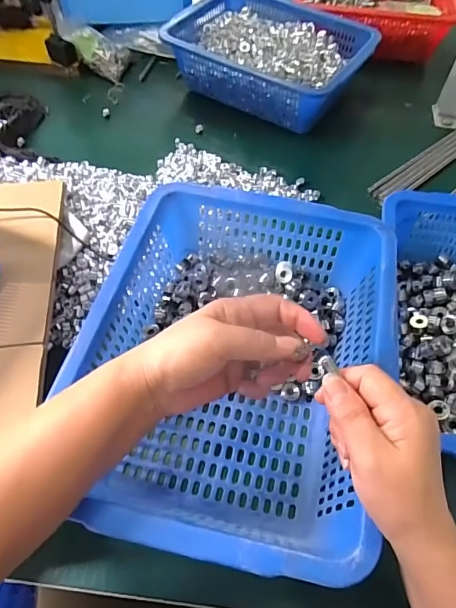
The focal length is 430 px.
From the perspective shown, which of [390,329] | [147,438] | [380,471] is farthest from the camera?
[147,438]

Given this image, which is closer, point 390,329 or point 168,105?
point 390,329

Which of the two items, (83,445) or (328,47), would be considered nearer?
(83,445)

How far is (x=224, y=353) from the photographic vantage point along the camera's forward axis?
0.288 meters

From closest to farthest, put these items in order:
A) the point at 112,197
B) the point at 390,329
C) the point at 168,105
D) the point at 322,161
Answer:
the point at 390,329 < the point at 112,197 < the point at 322,161 < the point at 168,105

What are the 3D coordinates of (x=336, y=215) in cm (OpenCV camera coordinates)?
(12.0, -9.7, 47.9)

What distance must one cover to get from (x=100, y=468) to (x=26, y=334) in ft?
0.648

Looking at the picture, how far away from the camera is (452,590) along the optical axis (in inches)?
9.95

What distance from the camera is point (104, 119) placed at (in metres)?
0.759

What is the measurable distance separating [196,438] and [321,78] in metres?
0.594

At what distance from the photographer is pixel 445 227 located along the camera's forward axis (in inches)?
21.71

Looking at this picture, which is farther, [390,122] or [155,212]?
[390,122]

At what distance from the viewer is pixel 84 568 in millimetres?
377

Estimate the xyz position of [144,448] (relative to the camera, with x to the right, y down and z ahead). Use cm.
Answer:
(-8.5, 14.8, 43.7)

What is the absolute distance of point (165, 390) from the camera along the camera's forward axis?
0.976ft

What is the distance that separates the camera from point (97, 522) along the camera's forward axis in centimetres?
30.6

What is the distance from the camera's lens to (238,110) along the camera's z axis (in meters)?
0.772

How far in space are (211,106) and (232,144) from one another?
0.102m

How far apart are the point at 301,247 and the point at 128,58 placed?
58.1cm

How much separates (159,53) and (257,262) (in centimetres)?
54.9

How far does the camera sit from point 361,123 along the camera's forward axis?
74.8 cm

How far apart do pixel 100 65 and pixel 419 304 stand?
690 millimetres

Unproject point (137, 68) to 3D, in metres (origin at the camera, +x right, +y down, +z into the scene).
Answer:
(-0.169, -0.437, 0.826)
